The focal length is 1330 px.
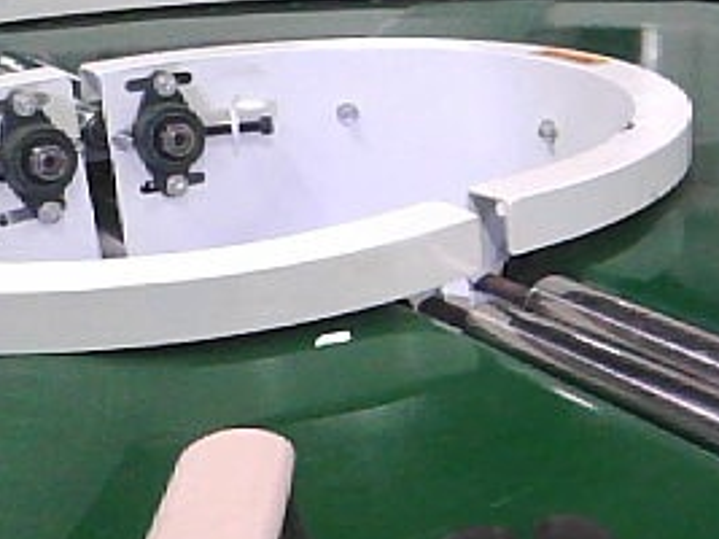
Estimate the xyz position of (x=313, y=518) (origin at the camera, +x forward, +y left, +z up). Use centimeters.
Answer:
(49.2, 1.6, -9.2)

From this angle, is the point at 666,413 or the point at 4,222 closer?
the point at 666,413

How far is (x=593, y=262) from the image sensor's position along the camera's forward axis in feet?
2.42

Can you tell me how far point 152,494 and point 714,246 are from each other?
0.38m

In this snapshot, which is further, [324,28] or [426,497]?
[324,28]

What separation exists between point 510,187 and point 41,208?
487 mm

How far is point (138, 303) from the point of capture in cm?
63.9

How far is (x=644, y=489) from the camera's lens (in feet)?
1.60

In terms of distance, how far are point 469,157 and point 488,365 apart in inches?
21.34

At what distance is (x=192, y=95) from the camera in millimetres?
1178

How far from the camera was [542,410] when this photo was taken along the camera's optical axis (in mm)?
556

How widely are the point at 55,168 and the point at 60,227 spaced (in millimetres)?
50

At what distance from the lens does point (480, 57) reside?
112.9 centimetres

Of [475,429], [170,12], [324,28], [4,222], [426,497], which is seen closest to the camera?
[426,497]

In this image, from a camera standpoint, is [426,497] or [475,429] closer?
[426,497]

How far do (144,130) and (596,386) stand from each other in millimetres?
654

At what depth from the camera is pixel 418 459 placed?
526 millimetres

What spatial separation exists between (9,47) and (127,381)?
38.62 inches

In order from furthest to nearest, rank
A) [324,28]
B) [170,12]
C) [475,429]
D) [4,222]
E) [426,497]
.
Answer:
[170,12] > [324,28] > [4,222] > [475,429] > [426,497]

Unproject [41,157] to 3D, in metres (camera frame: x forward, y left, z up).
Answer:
(1.095, 0.249, 0.088)

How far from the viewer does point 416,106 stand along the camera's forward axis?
1167 millimetres

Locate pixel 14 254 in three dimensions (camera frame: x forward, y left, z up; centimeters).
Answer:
(105.0, 25.8, 1.1)

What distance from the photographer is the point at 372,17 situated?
1.62 metres
